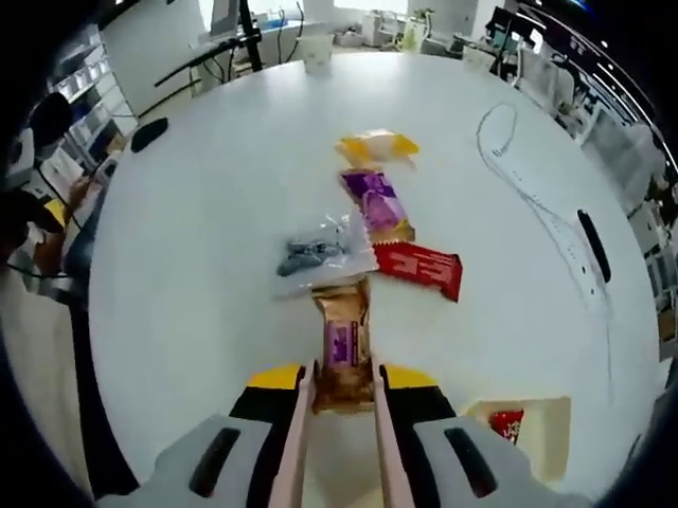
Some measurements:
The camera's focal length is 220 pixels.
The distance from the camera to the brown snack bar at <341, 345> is 12.9 centimetres.
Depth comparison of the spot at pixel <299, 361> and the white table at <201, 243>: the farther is the white table at <201, 243>.
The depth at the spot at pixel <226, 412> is 12.1 centimetres.
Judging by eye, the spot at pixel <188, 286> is 15.9 centimetres from the camera.
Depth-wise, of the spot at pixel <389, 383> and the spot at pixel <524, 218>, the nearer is the spot at pixel <389, 383>.
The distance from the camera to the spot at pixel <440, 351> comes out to 13.9 centimetres.
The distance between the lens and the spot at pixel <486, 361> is 13.3 centimetres.
